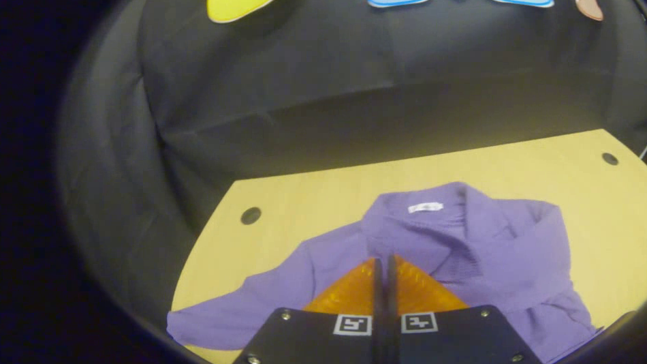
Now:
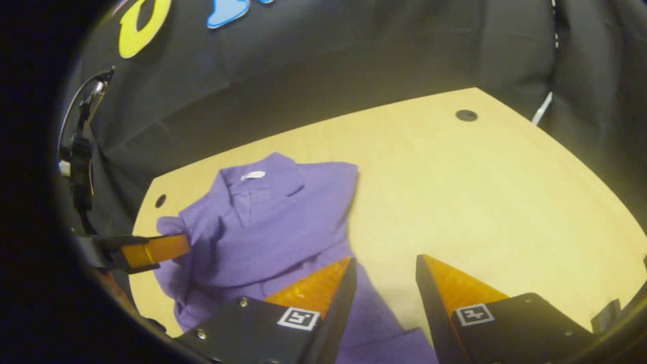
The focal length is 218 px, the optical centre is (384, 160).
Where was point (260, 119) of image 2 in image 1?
[418, 134]
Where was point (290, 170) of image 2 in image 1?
[487, 207]
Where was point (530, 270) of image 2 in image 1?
out of view
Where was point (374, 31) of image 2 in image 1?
[551, 61]
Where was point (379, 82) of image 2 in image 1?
[544, 113]
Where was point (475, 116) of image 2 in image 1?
[616, 160]
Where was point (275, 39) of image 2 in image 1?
[462, 43]
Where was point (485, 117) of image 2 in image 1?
[622, 162]
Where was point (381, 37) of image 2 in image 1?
[554, 68]
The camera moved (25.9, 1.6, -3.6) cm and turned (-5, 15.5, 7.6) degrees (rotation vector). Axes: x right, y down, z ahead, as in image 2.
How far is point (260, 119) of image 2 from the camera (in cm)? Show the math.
Match in image 1: (418, 134)
Lens distortion: too large to triangulate
Estimated depth: about 49.9 cm
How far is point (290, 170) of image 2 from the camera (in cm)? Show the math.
Match in image 1: (487, 207)
Lens distortion: too large to triangulate
Estimated depth: about 38.5 cm
